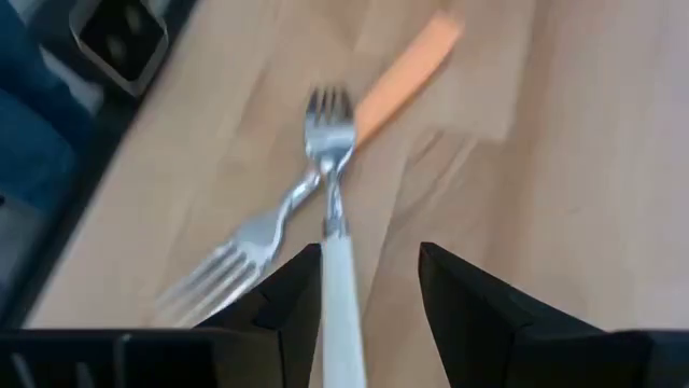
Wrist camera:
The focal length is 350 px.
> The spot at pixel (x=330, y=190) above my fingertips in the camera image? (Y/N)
Y.
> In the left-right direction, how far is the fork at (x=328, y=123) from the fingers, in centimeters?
Roughly 1.7cm to the left.
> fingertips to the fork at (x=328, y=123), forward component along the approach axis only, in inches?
Roughly 2.9in ahead of the tips.
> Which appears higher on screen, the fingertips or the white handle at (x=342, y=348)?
In the photo, the fingertips appear higher than the white handle at (x=342, y=348).
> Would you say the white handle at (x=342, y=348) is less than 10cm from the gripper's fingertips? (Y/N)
Y
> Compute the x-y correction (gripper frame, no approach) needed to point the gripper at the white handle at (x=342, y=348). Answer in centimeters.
Move 1.0cm to the left and 5.0cm down.
